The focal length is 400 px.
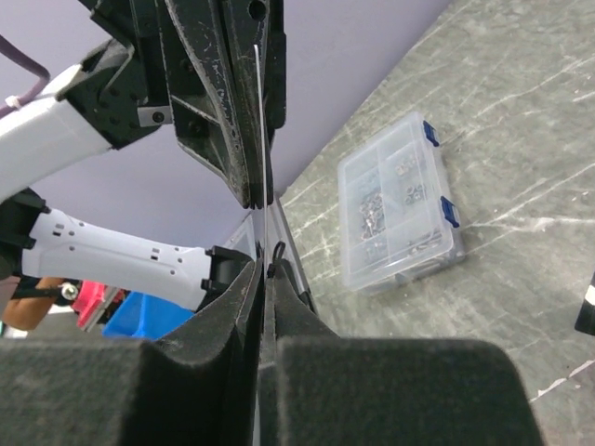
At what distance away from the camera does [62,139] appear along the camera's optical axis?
1.005 feet

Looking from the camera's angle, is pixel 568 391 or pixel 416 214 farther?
pixel 416 214

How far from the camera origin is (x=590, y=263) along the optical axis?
0.325 meters

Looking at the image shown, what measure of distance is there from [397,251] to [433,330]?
8.5cm

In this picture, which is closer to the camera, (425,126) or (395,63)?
(425,126)

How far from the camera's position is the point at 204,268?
0.484 metres

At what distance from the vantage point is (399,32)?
0.665 metres

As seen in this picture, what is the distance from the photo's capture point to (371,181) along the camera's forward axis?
50.9 cm

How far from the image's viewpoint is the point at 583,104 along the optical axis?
38.9 centimetres

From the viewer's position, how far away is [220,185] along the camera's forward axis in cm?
76.1

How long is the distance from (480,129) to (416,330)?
0.240 meters

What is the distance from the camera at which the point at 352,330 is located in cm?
48.2

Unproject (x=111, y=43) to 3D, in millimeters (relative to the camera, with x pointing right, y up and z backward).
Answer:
(-141, 136, -296)

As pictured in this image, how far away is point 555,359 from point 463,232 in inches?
5.83

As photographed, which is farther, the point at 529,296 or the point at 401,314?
the point at 401,314

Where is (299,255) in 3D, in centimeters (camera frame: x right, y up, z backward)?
(0.3, -5.0, -63.1)

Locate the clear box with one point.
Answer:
(401, 199)

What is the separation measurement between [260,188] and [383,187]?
0.352m
